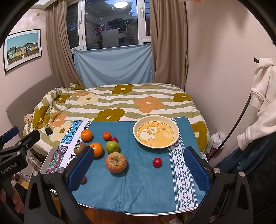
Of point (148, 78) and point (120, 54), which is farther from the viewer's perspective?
point (148, 78)

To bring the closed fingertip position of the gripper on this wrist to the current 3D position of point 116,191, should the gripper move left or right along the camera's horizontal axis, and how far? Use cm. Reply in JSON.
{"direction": "left", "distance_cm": 7.0}

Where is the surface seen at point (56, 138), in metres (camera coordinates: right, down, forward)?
(-0.683, 0.173, 0.678)

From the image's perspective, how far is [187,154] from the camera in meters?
0.10

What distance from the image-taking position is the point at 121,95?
1.19 meters

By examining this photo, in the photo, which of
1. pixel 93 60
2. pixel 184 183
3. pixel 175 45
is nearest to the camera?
pixel 184 183

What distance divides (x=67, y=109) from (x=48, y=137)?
455 millimetres

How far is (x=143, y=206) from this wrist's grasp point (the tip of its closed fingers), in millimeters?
247

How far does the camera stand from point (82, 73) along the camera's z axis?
1535 millimetres

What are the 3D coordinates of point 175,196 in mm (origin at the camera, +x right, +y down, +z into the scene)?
(116, 245, 247)

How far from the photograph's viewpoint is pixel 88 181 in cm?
29.2

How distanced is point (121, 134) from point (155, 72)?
1.33m

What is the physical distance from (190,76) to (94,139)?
140.2cm

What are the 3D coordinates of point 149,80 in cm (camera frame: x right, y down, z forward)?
(19.4, -63.3, 170.2)

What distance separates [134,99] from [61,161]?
90.1 cm

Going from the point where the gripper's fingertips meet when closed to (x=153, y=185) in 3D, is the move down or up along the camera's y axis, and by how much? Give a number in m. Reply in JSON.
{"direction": "down", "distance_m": 0.183}

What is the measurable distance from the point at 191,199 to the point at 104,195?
0.901ft

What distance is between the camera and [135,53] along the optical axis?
141.6 centimetres

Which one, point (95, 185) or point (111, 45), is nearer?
point (95, 185)

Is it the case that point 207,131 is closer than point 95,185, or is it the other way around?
point 95,185

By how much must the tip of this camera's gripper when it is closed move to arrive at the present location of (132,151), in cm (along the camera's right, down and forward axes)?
(-2.4, 9.5, 27.4)

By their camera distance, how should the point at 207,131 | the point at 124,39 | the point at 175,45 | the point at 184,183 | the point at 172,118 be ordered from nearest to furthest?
the point at 184,183
the point at 172,118
the point at 207,131
the point at 175,45
the point at 124,39

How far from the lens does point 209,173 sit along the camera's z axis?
0.207ft

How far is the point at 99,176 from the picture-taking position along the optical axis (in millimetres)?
312

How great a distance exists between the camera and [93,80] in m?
1.63

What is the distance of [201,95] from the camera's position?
1.06m

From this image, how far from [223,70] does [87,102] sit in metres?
1.42
